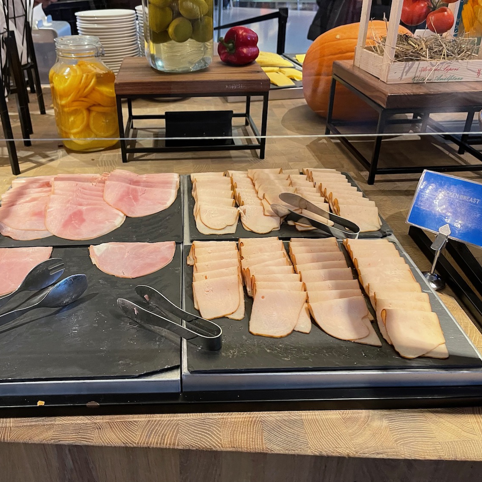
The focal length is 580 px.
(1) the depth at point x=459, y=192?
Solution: 873mm.
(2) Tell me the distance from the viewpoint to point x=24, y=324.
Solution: 788mm.
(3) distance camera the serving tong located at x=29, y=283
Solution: 826mm.
